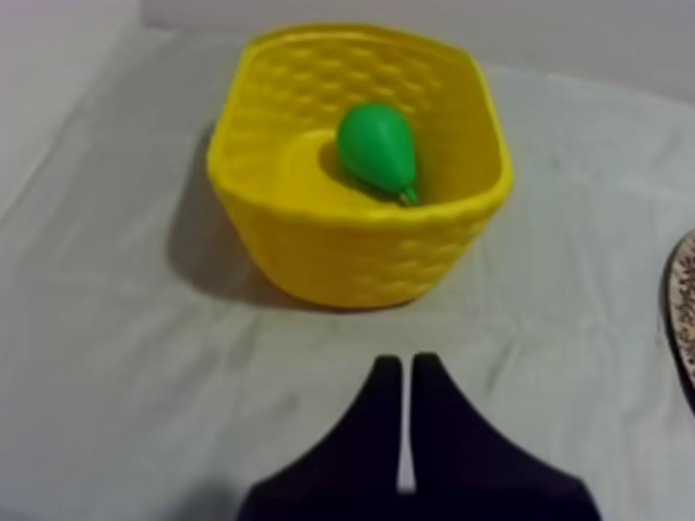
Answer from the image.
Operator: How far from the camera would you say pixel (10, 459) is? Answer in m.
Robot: Pixel (10, 459) lies at roughly 0.287 m from the camera.
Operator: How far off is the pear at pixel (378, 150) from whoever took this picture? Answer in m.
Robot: Relative to the camera, the pear at pixel (378, 150) sits at a depth of 0.434 m.
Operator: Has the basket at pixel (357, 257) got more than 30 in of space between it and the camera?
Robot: No.
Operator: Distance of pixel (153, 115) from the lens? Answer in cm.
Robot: The distance from the camera to pixel (153, 115) is 52.3 cm.
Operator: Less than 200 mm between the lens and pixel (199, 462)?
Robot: No.
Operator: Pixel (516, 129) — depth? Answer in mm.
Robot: The z-distance from the camera to pixel (516, 129) is 541 mm.
